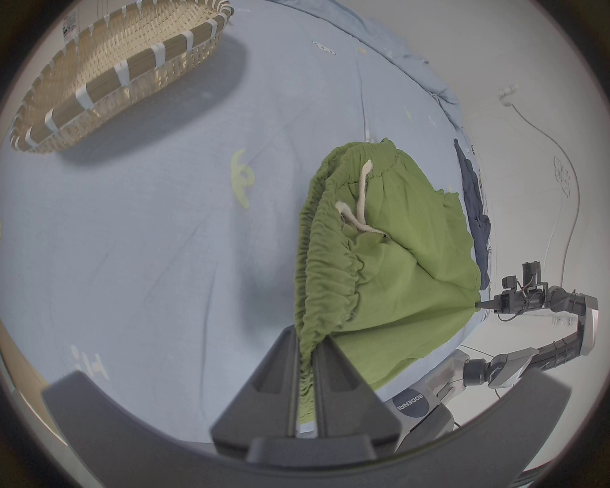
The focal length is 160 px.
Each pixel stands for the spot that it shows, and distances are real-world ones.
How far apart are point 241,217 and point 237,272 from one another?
0.044m

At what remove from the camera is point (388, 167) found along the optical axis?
0.167m

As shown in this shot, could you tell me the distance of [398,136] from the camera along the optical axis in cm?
24.2

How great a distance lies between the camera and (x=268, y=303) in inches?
5.15

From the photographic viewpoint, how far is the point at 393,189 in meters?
0.162

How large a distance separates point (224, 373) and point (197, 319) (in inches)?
2.11

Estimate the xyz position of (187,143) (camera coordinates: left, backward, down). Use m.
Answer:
(0.102, -0.109, -0.087)

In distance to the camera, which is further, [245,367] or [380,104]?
[380,104]

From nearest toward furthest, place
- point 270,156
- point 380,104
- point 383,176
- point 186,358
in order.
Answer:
point 186,358, point 270,156, point 383,176, point 380,104

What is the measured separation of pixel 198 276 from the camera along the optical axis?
0.360 ft

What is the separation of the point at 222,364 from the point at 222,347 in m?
0.017

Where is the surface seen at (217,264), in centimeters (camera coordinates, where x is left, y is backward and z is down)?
(6.8, -11.7, 1.5)

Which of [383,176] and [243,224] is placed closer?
[243,224]

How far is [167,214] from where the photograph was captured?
10.2 centimetres

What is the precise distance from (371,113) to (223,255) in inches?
11.74

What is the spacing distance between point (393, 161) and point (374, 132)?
77mm

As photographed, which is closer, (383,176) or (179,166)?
(179,166)

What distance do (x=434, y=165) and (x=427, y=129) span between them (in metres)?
0.132

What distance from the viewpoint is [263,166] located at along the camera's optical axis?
137 mm

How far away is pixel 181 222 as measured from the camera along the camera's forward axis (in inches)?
4.21

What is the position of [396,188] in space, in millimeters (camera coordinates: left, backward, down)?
(-101, -165, -62)

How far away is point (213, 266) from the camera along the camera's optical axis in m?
0.116

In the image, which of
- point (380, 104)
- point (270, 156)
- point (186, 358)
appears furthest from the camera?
point (380, 104)
